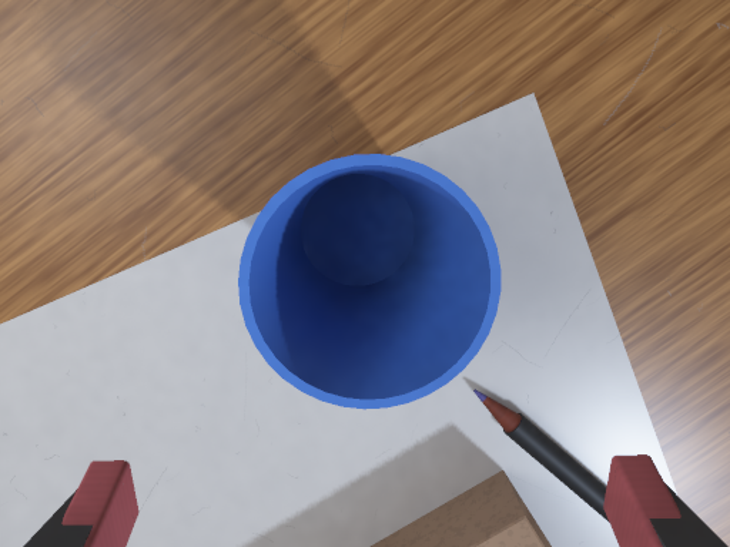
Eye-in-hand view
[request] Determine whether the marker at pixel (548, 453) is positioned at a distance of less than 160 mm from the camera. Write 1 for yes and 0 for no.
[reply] 0
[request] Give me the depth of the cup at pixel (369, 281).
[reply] Its depth is about 301 mm.
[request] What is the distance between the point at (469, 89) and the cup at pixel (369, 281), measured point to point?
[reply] I get 87 mm.
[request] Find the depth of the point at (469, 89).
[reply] I'd say 289 mm.
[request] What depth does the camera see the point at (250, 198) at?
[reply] Looks like 295 mm.
